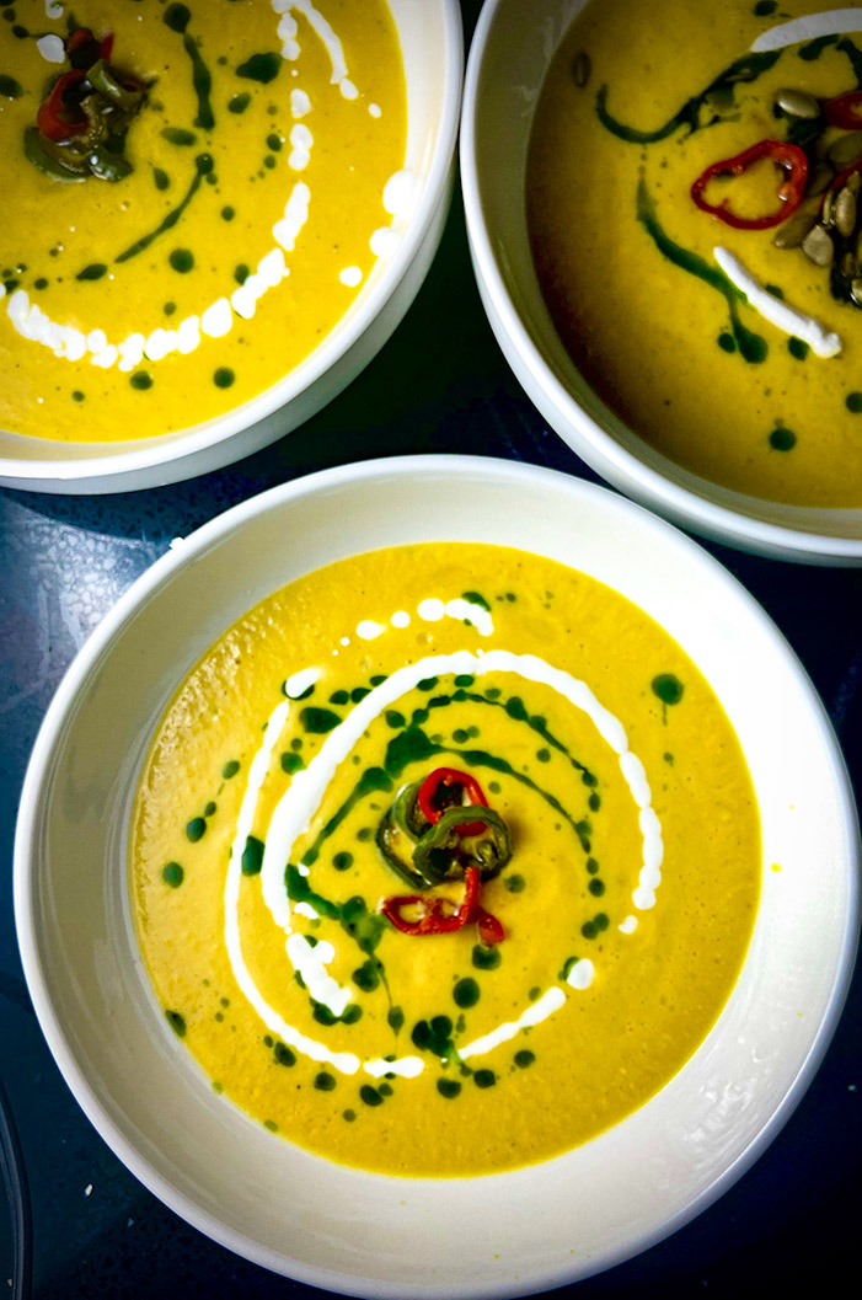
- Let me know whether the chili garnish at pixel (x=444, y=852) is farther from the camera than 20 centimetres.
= Yes.
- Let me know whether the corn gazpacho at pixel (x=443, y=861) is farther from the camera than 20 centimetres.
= Yes.
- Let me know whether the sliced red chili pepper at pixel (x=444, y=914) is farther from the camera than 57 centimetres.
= No.
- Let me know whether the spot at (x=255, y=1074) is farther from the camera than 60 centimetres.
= No.
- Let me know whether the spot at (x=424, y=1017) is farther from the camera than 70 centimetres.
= No.
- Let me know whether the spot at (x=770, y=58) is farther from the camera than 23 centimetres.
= Yes.
